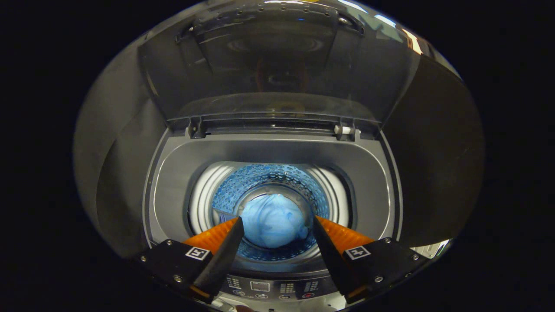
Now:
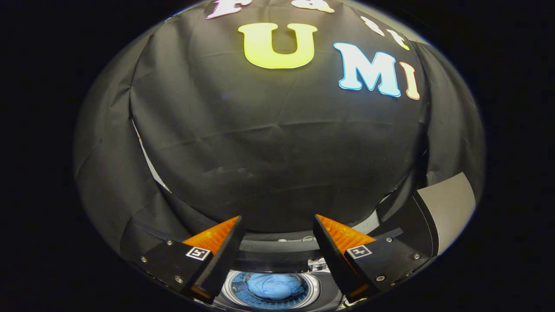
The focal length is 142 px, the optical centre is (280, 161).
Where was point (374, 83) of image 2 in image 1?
out of view
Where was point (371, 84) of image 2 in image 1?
out of view
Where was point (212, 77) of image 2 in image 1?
out of view
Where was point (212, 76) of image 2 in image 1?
out of view
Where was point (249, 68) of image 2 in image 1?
out of view
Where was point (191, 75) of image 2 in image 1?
out of view
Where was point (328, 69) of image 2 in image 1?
out of view
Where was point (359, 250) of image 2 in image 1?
on the gripper
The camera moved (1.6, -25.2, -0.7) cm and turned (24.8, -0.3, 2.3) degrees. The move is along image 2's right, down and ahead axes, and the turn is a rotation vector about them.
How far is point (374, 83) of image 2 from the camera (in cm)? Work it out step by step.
In image 1: out of view, so can't triangulate
Estimated depth ≈ 46.3 cm
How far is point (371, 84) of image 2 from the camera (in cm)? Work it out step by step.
In image 1: out of view, so can't triangulate
Estimated depth ≈ 46.9 cm
